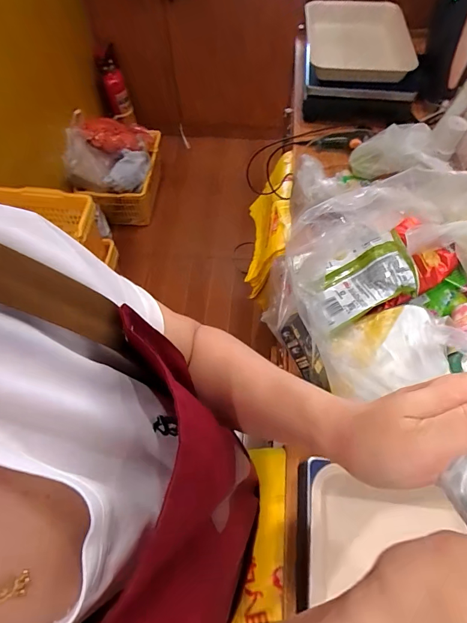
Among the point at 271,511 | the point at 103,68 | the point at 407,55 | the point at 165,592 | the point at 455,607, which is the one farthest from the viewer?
the point at 103,68

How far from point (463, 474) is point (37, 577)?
0.664 feet

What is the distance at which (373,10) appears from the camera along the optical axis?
98.9cm

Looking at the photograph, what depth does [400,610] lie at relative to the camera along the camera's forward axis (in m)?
0.18

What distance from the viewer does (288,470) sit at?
597 mm

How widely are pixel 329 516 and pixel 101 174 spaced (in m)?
1.48

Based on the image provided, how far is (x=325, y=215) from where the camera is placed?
0.49m

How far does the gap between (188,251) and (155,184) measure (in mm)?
341

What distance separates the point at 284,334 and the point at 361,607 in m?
0.42

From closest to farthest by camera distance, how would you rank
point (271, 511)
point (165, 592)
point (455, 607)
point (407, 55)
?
1. point (455, 607)
2. point (165, 592)
3. point (271, 511)
4. point (407, 55)

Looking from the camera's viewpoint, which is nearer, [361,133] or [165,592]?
[165,592]

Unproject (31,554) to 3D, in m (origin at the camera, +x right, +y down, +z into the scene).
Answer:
(-0.092, 0.111, 0.168)

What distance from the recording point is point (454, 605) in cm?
16.0

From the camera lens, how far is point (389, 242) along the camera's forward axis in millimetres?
612

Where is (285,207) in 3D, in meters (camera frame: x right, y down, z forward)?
(0.136, -0.273, 0.964)

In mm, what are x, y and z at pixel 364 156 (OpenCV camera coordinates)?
(301, -355, 845)

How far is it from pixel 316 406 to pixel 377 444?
56mm

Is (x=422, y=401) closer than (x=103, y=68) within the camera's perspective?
Yes

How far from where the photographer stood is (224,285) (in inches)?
66.81

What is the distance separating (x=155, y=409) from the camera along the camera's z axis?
25.2 cm

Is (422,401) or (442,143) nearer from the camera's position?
(422,401)

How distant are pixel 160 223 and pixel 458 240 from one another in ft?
4.55

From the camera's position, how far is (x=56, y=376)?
19.4 centimetres
